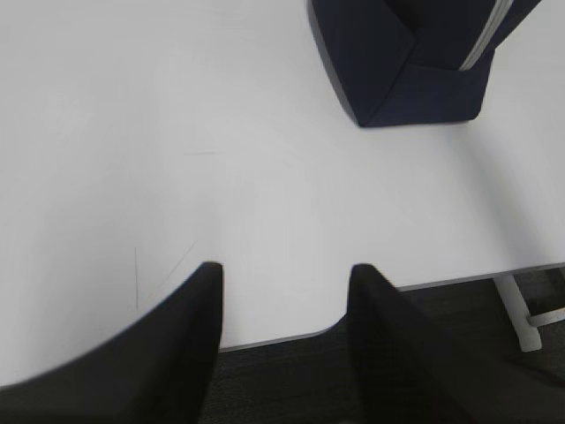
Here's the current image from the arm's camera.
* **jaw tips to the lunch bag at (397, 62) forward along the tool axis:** 0.30 m
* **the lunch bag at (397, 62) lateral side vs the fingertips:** right
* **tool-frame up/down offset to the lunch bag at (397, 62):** 0.05 m up
